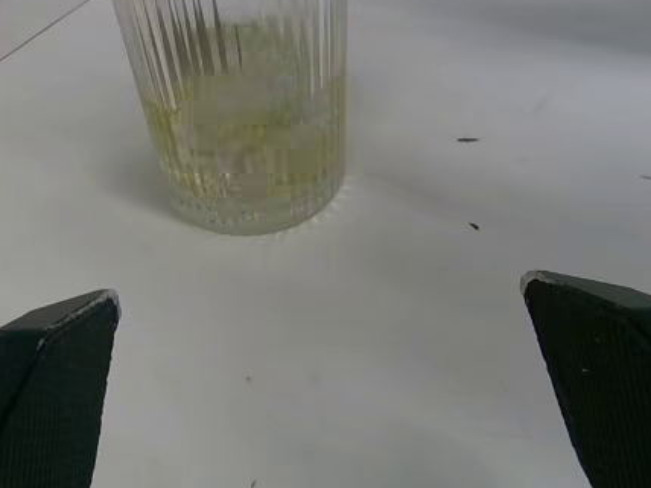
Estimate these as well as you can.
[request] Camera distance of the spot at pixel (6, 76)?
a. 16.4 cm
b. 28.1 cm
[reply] b.
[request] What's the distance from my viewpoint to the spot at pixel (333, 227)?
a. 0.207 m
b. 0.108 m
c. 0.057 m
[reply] a.
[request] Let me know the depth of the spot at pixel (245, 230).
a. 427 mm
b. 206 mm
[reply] b.
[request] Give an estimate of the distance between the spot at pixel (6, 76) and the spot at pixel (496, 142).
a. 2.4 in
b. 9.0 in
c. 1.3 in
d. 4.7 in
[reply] b.
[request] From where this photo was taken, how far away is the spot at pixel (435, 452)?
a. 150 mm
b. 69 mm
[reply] a.
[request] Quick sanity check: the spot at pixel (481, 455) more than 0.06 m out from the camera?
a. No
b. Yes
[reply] b.
